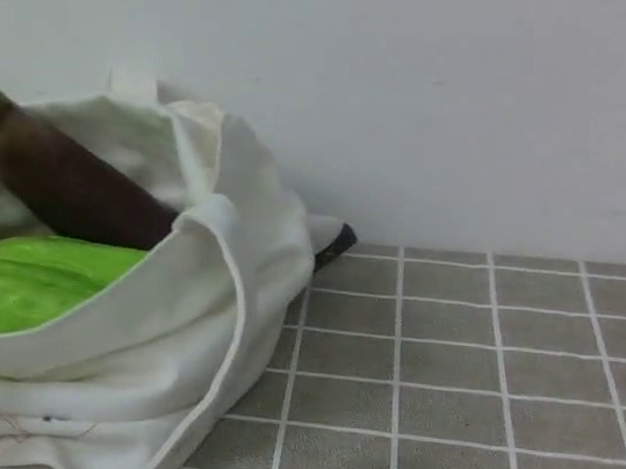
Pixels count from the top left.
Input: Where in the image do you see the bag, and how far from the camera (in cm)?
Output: [52, 397], 39.2 centimeters
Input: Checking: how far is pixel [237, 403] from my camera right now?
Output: ~46.1 centimeters
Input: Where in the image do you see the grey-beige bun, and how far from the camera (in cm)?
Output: not in frame
